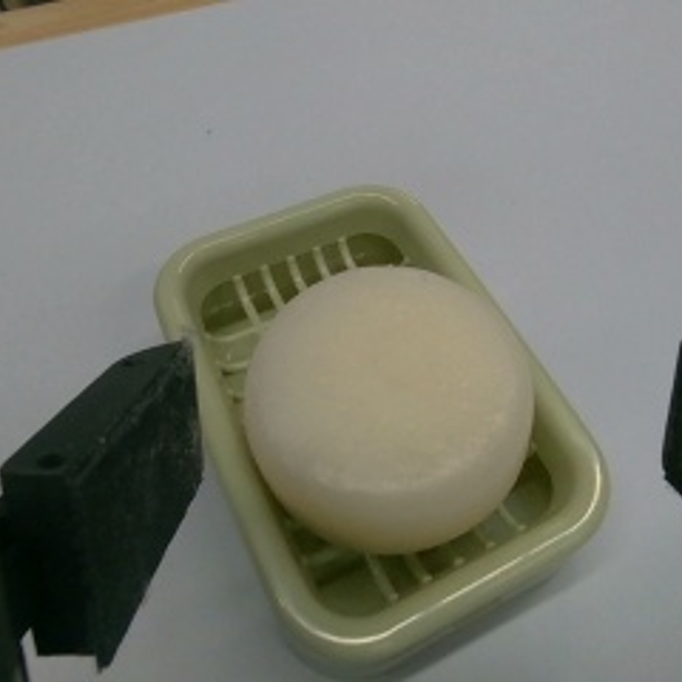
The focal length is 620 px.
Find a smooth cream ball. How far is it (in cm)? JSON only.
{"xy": [390, 385], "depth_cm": 13.6}
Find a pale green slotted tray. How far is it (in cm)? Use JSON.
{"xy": [365, 632], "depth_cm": 12.7}
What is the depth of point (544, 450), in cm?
15.6
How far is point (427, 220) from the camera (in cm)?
18.4
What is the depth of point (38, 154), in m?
0.242
